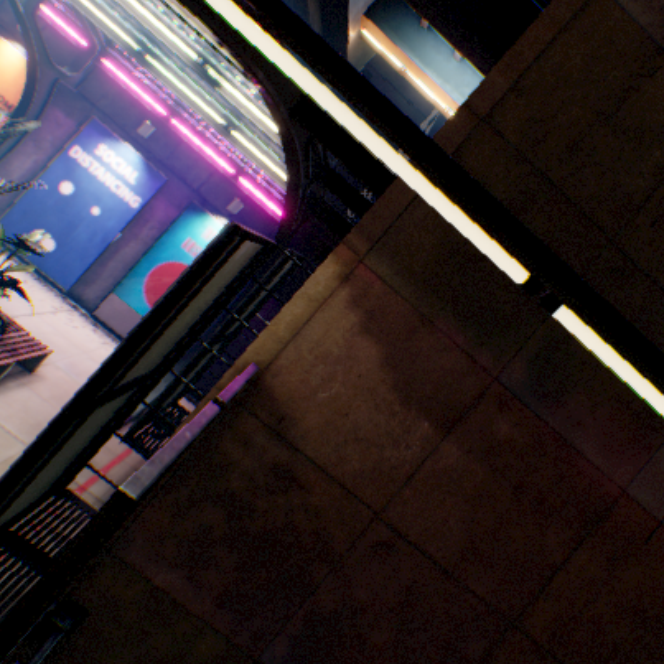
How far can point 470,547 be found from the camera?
4460 mm

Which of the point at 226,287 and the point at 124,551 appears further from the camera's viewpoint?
the point at 226,287

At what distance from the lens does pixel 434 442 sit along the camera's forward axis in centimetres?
437

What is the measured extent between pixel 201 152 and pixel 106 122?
3204 millimetres

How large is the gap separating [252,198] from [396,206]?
11.4m

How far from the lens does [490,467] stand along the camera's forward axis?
438 cm

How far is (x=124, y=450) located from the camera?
39.4 feet

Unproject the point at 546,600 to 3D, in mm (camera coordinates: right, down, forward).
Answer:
(1871, 2312, 4490)

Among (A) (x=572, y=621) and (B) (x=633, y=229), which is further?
(A) (x=572, y=621)

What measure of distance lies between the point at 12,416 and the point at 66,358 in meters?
3.29

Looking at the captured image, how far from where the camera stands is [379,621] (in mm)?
4547

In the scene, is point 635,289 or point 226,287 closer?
point 635,289

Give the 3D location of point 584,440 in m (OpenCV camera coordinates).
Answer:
(2.18, 0.93, 4.33)

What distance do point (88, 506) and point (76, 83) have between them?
12.1 metres

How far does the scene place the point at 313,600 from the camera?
14.9 feet

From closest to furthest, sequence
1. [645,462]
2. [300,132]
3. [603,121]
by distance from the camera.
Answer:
1. [603,121]
2. [645,462]
3. [300,132]

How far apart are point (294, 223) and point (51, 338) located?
23.1 feet

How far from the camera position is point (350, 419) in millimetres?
4368

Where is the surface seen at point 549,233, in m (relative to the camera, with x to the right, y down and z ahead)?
(1.82, -0.83, 4.15)

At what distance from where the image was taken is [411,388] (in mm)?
4325

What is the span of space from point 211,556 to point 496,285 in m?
3.17

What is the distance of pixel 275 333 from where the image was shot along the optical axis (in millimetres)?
4313

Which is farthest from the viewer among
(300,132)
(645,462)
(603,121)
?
(300,132)
